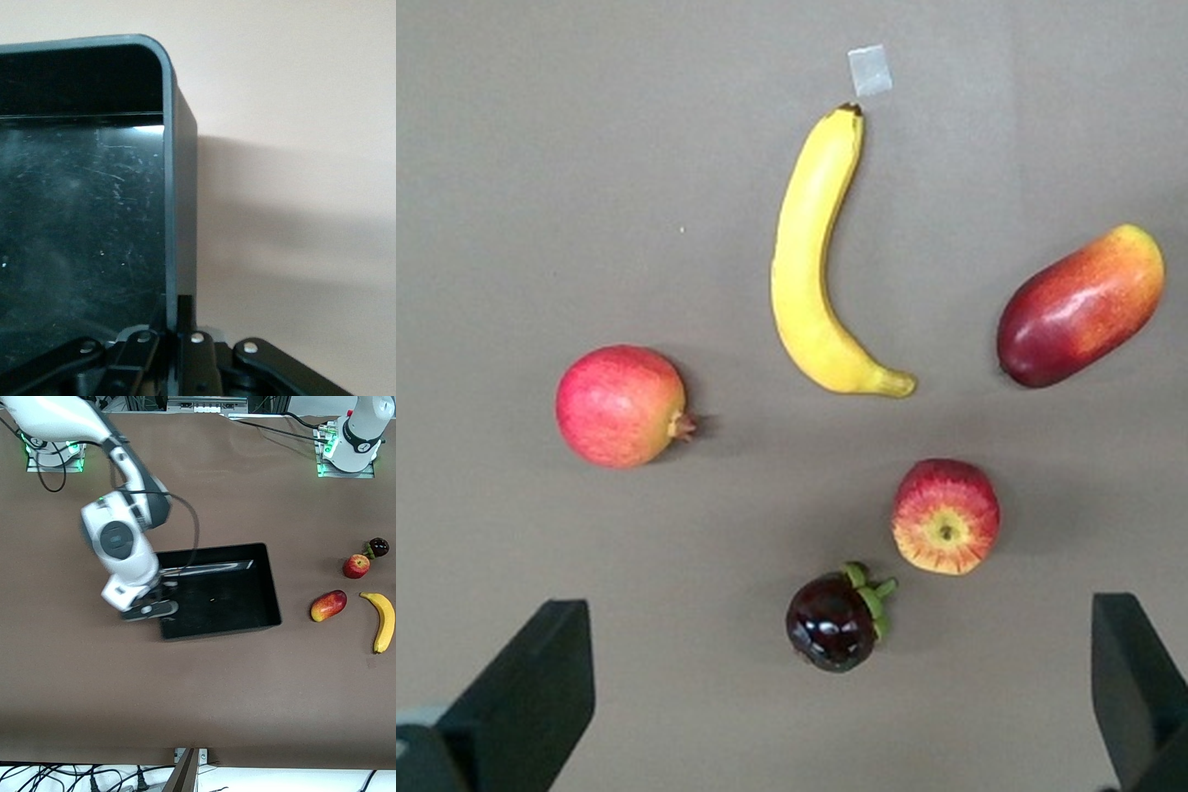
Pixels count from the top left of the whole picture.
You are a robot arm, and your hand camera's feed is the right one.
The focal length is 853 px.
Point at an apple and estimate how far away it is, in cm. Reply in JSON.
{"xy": [943, 516], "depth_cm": 51.5}
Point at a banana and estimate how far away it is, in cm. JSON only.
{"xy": [802, 255], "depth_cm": 53.1}
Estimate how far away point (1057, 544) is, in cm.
57.3
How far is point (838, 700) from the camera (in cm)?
59.0
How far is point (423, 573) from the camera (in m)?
0.594
